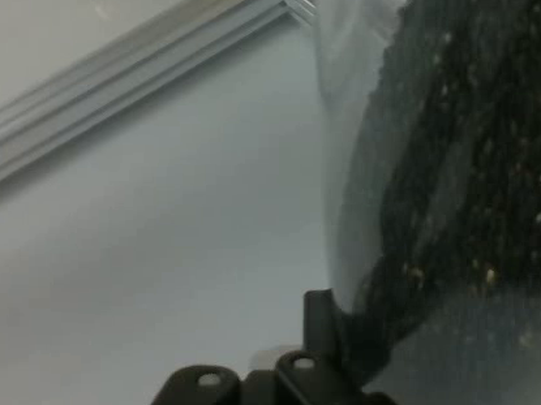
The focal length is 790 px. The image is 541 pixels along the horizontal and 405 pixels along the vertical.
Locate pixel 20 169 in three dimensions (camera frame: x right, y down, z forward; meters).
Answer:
(-0.287, -0.038, 0.935)

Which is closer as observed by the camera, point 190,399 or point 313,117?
point 190,399

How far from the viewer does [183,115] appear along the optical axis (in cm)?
91.8

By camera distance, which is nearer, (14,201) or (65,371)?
(65,371)

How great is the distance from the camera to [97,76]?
92.9 centimetres

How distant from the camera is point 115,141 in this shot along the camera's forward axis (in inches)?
36.36

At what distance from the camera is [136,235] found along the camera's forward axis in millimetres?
821

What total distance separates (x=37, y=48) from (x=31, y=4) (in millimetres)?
95

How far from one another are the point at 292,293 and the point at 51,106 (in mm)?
389

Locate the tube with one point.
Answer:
[516,130]

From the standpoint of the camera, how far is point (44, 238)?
856 mm

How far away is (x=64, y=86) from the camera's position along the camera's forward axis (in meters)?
0.93

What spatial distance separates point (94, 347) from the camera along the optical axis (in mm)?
744

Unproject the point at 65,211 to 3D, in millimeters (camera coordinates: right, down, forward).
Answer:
(-220, 10, 873)

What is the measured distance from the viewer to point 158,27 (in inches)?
37.63

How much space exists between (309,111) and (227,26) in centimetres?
17.9

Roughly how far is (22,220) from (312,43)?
0.38m

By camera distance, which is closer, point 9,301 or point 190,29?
point 9,301
